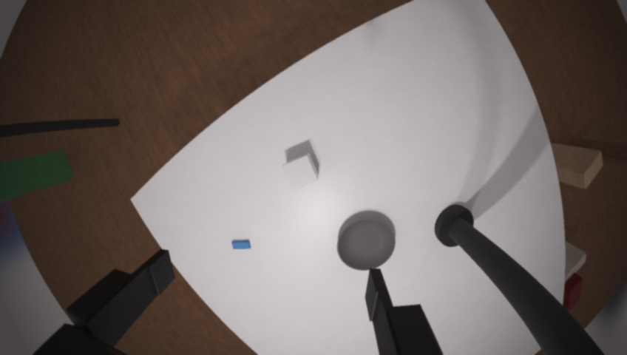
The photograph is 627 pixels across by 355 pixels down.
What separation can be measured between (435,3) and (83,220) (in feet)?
8.739

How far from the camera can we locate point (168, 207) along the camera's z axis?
0.480 meters

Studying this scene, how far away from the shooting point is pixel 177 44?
1175 mm

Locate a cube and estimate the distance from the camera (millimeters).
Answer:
(301, 171), 402 millimeters

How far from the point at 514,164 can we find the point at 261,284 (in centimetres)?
63.3

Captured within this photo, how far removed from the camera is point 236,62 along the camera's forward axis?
1189mm

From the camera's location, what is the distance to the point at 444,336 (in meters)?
0.517

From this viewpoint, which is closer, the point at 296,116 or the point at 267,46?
the point at 296,116

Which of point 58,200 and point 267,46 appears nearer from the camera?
point 267,46

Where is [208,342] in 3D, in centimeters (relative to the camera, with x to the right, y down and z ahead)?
(-89.8, 140.9, 161.8)

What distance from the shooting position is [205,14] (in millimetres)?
1134

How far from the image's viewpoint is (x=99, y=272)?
62.33 inches

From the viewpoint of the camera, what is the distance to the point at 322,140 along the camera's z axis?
43.5 cm

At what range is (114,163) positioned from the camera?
1349 mm

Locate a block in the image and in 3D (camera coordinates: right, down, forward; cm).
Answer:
(241, 245), at (-14.8, 13.9, 47.6)

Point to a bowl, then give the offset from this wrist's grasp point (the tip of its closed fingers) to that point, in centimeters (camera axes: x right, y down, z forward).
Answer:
(366, 244), offset (13.2, 8.1, 34.8)

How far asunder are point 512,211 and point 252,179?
589mm

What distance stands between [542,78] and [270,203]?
1929 mm

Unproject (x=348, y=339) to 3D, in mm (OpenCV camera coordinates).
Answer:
(90, 412, 526)

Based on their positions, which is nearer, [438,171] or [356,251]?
[438,171]
